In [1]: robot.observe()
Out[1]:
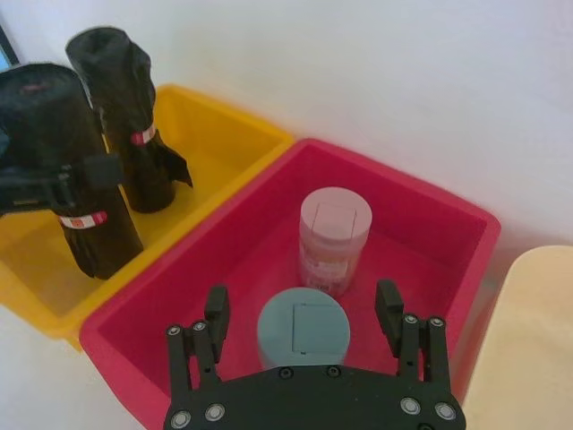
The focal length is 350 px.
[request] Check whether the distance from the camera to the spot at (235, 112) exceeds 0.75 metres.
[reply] no
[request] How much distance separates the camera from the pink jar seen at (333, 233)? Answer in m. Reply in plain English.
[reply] Looks like 0.233 metres.
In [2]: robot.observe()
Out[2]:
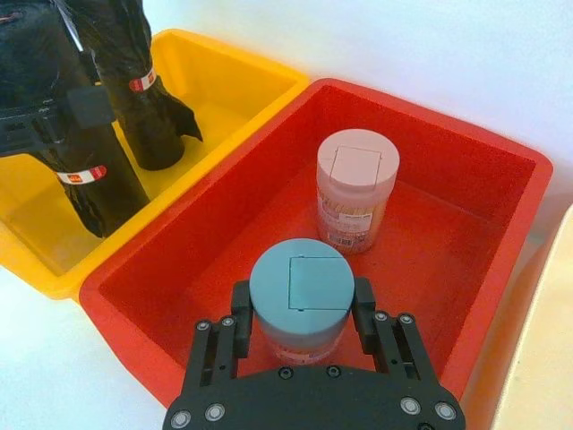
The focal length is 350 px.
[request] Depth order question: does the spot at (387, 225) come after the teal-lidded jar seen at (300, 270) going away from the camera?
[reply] yes
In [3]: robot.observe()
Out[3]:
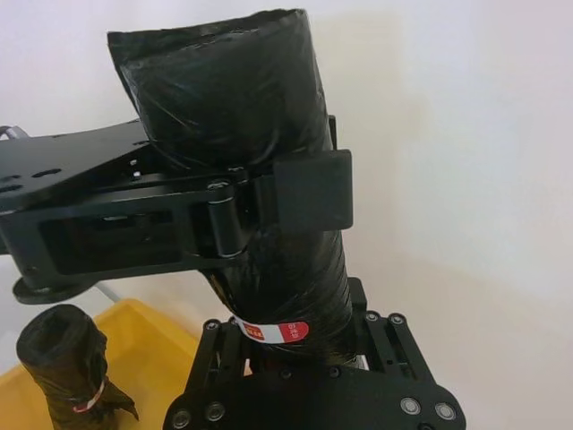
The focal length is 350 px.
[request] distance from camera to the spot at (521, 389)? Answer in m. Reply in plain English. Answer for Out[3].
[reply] It's about 0.201 metres away.
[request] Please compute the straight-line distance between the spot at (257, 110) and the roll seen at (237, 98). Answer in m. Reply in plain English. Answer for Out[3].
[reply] I'd say 0.005 metres.
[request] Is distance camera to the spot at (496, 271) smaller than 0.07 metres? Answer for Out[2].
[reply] no
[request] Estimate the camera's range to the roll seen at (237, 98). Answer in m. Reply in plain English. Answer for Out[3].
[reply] Its depth is about 0.078 metres.
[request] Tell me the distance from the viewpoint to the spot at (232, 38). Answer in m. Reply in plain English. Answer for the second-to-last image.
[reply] 0.348 metres or so.
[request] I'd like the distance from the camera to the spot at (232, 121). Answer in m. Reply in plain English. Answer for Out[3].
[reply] Roughly 0.080 metres from the viewpoint.
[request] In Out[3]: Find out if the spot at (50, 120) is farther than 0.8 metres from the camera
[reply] no
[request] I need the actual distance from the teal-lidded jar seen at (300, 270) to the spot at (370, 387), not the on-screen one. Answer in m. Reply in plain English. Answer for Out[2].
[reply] The distance is about 0.064 metres.
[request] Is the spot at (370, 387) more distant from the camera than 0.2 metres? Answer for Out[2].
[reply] no
